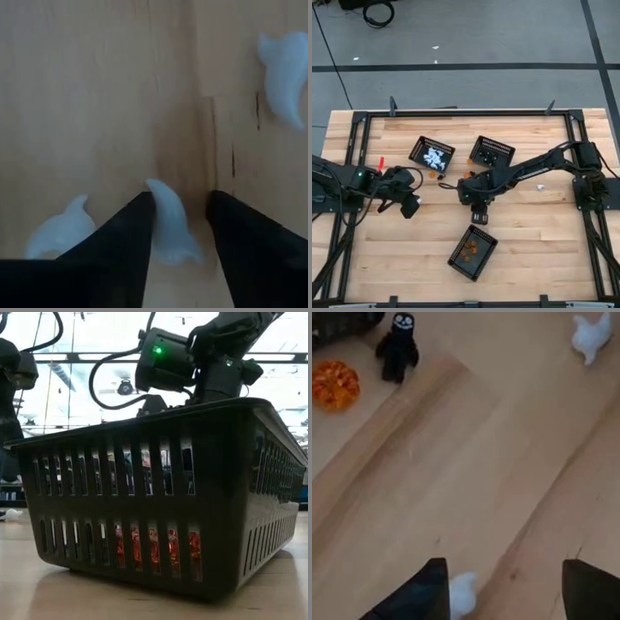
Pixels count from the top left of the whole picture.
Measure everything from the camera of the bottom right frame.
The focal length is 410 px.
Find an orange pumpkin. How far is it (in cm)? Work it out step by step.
Location: (334, 385)
Opposite edges: (334, 360), (334, 412)
Apparent span = 412 - 360 = 52 px
Actual span ≈ 2.4 cm
Depth = focal length * actual span / apparent span = 410 * 2.4 / 52 = 18.9 cm
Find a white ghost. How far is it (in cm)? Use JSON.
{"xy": [464, 599], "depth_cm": 18.0}
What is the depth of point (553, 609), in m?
0.199
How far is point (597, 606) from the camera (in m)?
0.084
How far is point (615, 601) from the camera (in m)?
0.080
